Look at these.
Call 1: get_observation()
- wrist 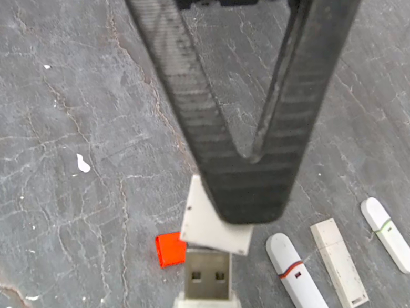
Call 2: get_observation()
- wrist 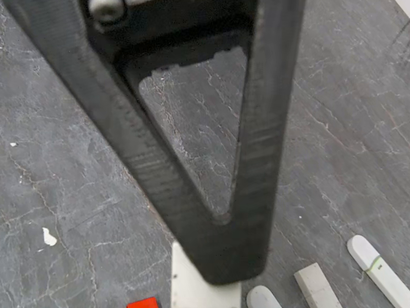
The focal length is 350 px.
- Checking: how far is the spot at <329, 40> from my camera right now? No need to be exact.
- 0.42 m
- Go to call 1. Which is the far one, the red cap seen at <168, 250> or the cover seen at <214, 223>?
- The red cap
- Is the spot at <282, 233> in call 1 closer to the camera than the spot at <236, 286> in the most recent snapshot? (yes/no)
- No
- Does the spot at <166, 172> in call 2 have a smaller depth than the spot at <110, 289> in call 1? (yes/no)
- Yes
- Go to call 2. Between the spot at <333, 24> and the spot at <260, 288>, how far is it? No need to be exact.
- 0.35 m
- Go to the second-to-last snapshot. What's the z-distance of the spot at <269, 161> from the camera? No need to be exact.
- 0.08 m
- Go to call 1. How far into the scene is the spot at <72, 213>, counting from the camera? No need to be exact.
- 0.19 m
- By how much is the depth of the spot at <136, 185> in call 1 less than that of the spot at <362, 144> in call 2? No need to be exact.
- 0.13 m
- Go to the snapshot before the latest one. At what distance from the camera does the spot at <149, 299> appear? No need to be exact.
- 0.19 m
